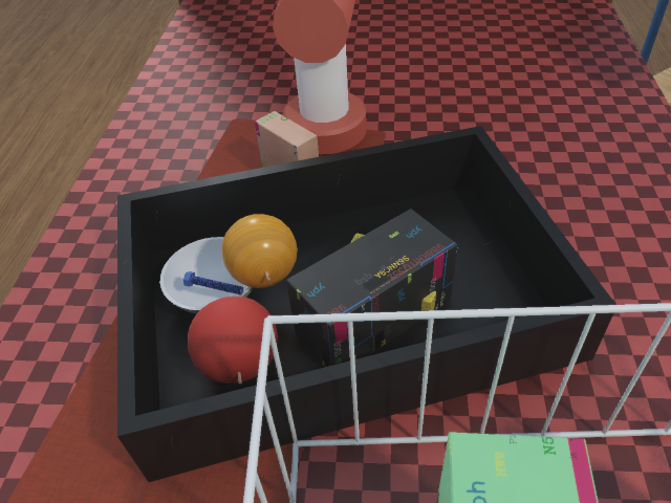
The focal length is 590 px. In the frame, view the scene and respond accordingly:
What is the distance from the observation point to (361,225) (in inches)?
25.18

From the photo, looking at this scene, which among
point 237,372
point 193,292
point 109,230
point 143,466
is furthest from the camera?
point 109,230

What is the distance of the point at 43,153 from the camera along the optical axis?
2309 mm

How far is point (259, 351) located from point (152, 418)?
0.315 ft

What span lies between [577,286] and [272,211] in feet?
1.025

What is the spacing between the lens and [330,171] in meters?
0.611

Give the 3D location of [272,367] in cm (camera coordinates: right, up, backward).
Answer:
(-5.5, -10.1, -52.1)

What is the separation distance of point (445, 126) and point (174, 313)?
42.0cm

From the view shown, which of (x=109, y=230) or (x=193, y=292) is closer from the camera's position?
(x=193, y=292)

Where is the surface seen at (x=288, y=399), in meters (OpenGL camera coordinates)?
(-0.033, -0.107, -0.429)

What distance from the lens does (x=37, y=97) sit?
2596 mm

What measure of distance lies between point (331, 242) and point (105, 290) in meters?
0.231

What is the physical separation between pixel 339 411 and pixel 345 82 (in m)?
0.409

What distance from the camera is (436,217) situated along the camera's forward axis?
0.642 meters

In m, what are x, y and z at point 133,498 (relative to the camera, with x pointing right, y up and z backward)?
(-0.151, -0.185, -0.452)

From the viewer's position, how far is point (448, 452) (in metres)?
0.285

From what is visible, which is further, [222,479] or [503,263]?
[503,263]

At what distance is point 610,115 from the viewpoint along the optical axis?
2.516 feet

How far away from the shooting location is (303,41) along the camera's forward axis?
2.088ft

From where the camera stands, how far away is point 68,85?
8.720 feet

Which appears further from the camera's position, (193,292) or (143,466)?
(193,292)

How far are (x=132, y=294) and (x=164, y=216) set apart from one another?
0.128 metres

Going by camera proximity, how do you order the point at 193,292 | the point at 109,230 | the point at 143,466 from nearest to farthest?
the point at 143,466
the point at 193,292
the point at 109,230
